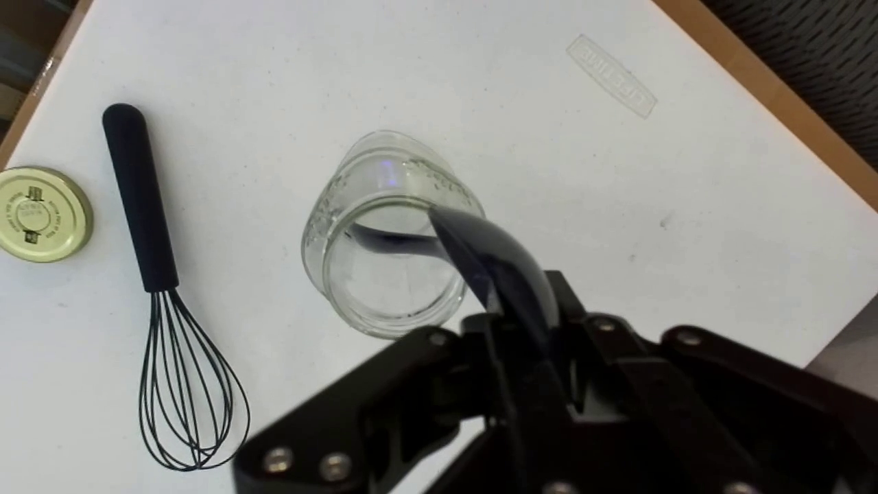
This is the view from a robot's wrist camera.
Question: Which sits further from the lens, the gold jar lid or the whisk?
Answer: the whisk

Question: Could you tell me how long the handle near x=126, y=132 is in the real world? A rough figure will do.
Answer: roughly 12 centimetres

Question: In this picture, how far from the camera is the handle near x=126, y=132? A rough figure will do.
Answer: roughly 32 centimetres

